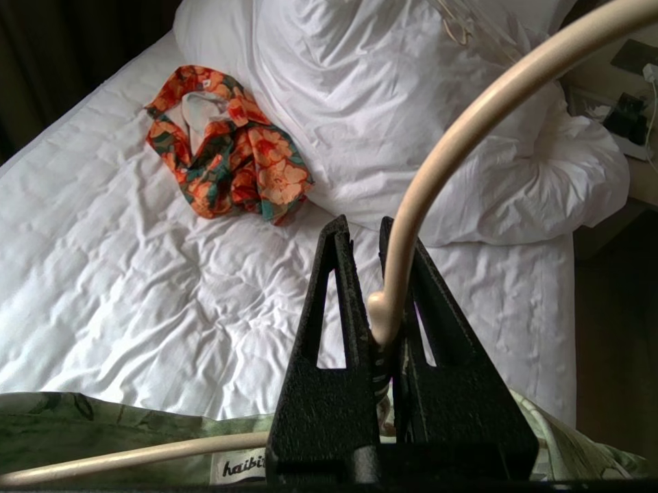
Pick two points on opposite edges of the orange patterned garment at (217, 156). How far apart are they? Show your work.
Actual span ≈ 22.8 cm
Edge pixels: (180, 190), (264, 115)
Span in pixels = sqrt((264 - 180)^2 + (190 - 115)^2) = 113 px
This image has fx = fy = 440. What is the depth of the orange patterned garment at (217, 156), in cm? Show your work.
Distance from the camera = focal length * actual span / span in pixels = 440 * 22.8 / 113 = 88.8 cm
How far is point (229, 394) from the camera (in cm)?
67.6
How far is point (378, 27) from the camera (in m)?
0.796
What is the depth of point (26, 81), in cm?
142.5
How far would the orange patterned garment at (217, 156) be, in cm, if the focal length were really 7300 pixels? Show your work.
Distance from the camera = focal length * actual span / span in pixels = 7300 * 22.8 / 113 = 1472.9 cm
